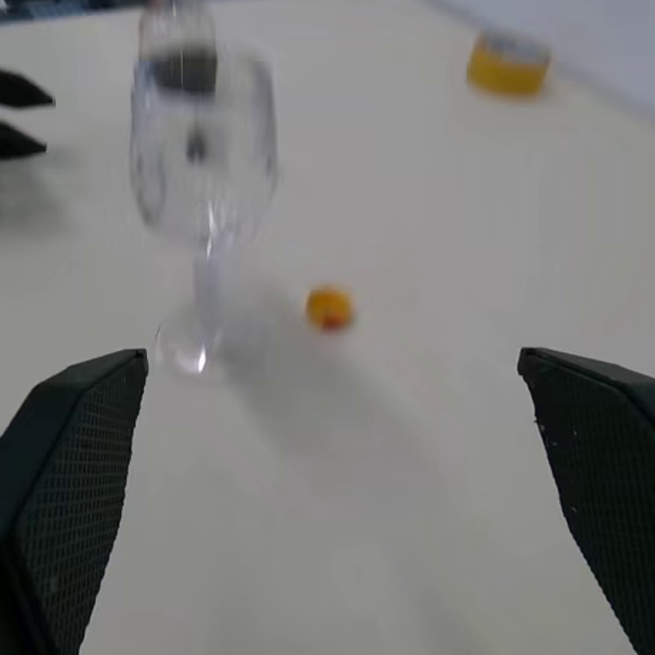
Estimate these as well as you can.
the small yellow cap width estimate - 3.1 centimetres
